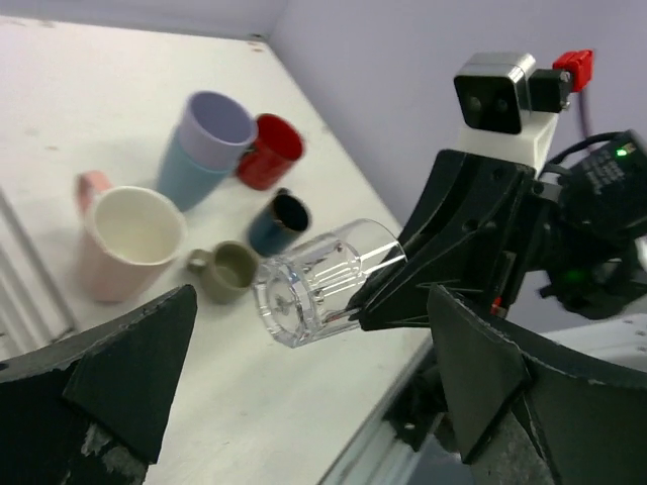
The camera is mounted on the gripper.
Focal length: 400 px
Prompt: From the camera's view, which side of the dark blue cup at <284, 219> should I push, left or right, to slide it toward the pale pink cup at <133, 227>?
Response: right

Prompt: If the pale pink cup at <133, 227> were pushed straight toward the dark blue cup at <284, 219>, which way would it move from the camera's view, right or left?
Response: right

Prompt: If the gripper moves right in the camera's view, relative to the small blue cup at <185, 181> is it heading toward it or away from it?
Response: away from it

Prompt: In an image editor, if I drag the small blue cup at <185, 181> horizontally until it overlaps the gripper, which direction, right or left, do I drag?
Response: right

